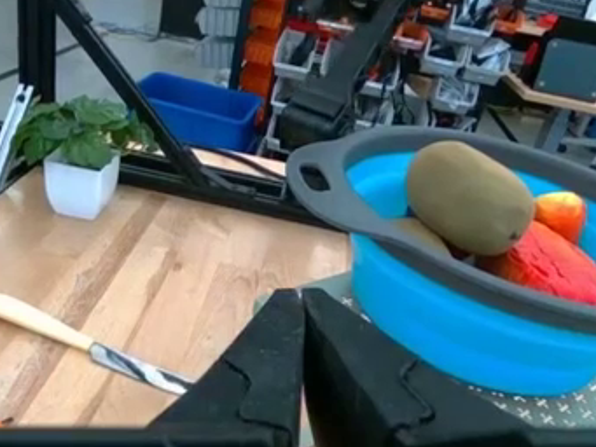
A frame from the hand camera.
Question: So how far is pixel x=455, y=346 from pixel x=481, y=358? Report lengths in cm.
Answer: 1.2 cm.

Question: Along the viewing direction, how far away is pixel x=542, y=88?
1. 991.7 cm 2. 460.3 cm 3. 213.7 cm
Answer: 3. 213.7 cm

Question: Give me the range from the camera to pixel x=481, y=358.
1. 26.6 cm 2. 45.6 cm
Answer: 1. 26.6 cm

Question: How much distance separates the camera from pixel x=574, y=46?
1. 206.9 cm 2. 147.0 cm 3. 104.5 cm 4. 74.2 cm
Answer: 1. 206.9 cm

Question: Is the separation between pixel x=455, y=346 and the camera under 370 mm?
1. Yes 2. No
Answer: 1. Yes

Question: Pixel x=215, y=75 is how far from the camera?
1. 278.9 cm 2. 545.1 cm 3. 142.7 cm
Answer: 1. 278.9 cm

